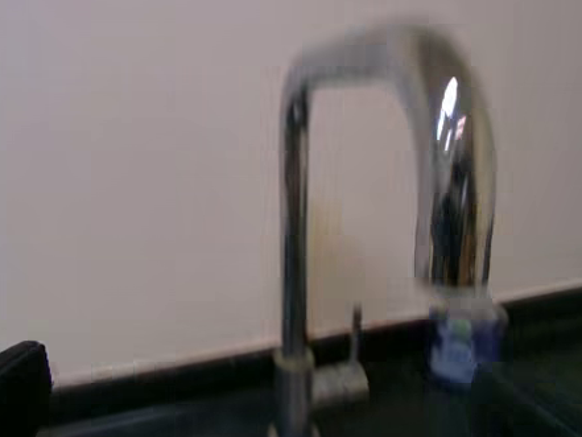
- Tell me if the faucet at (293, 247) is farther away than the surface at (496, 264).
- no
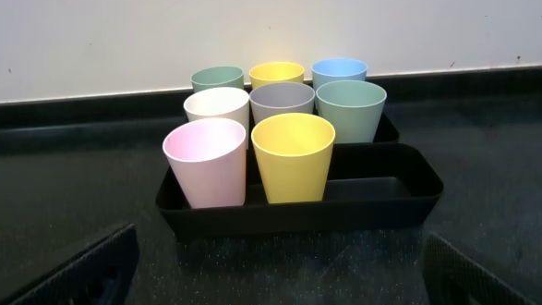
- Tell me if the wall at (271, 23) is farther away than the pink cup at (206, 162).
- yes
